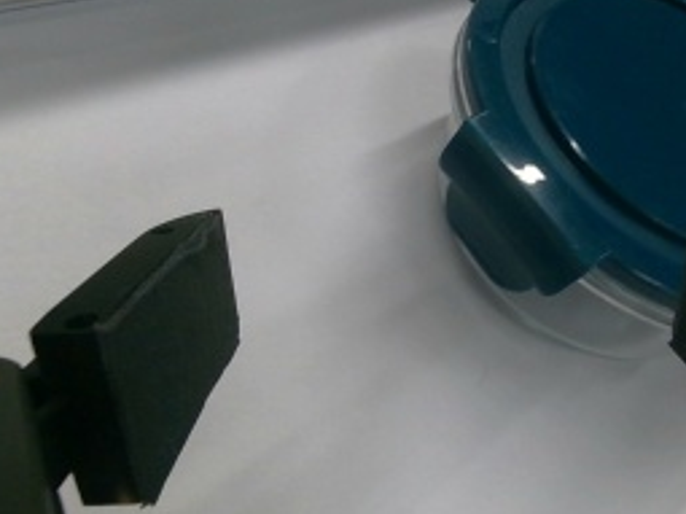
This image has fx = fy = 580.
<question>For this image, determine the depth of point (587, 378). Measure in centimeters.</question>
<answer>19.2 cm</answer>
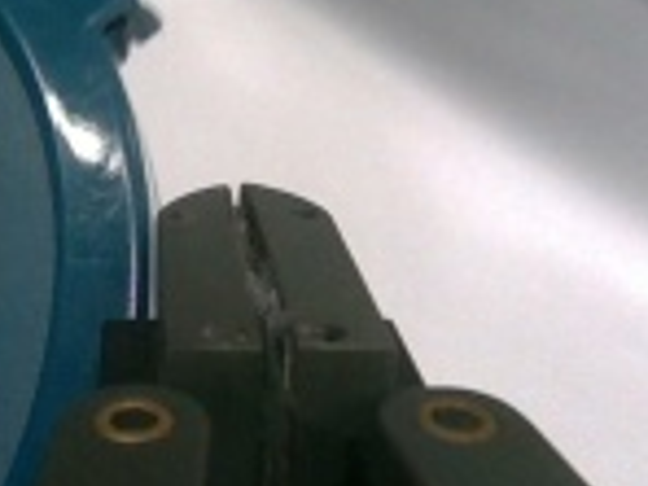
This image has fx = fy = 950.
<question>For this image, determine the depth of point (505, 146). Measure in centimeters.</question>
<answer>18.6 cm</answer>
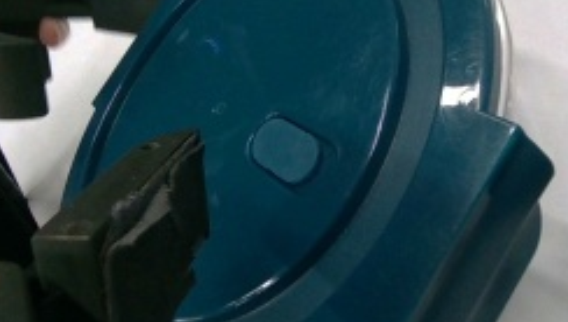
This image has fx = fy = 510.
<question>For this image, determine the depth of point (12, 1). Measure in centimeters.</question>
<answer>21.2 cm</answer>
